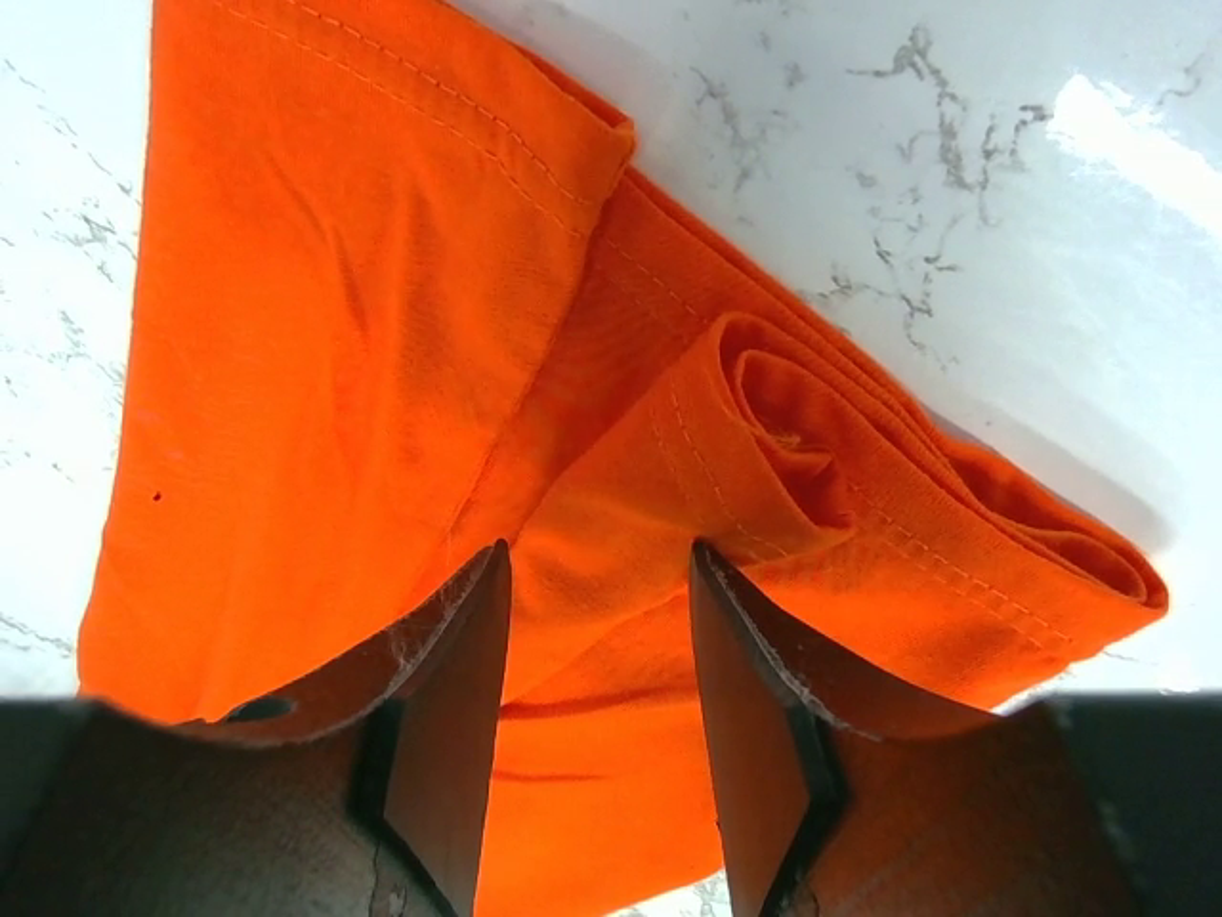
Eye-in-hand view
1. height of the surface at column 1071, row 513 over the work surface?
0.0 cm
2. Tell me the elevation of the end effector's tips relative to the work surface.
2.0 cm
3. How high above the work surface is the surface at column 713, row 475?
1.7 cm
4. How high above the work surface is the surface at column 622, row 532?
1.5 cm
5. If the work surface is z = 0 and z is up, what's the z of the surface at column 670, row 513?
1.6 cm
